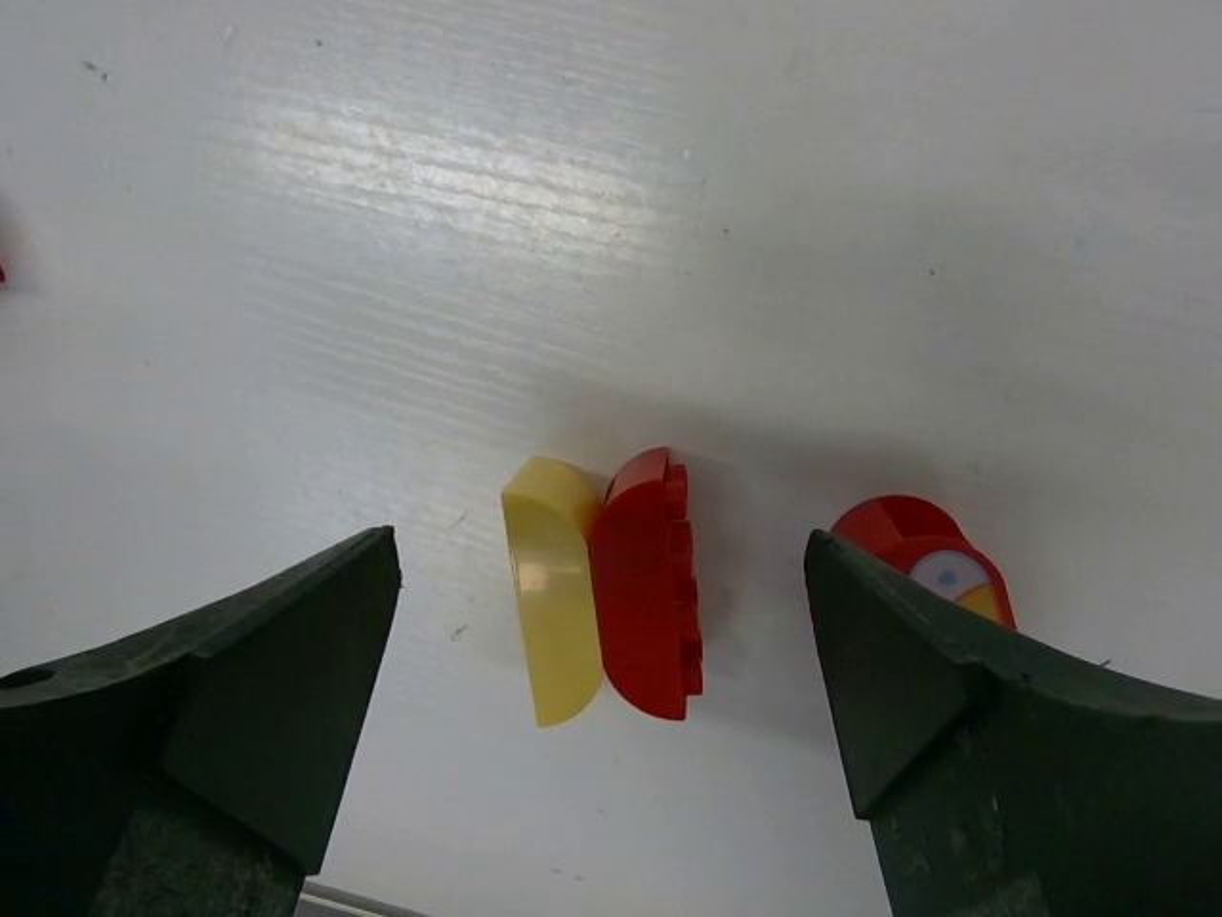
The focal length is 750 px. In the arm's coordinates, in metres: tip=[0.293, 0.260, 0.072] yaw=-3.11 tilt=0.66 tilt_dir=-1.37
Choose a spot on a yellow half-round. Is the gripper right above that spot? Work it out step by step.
Yellow half-round: at (548, 501)
Going straight down, the gripper lands at: (616, 514)
Error right in the image ≈ -0.017 m
Error up in the image ≈ 0.002 m
Image right, in the arm's axes = (cos(yaw), sin(yaw)) = (cos(-3.11), sin(-3.11)) = (-1.000, -0.032)
Image up, in the arm's axes = (-sin(yaw), cos(yaw)) = (0.032, -1.000)
Move = error right * image right + error up * image up = -0.017 * (-1.000, -0.032) + 0.002 * (0.032, -1.000) = (0.017, -0.001) m
New position = tip + move = (0.293, 0.260) + (0.017, -0.001) = (0.310, 0.259) m
Length of the move = sqrt(0.017^2 + (-0.001)^2) = 0.017 m
Lined up (within 0.02 m)? 0.017 < 0.02, so yes
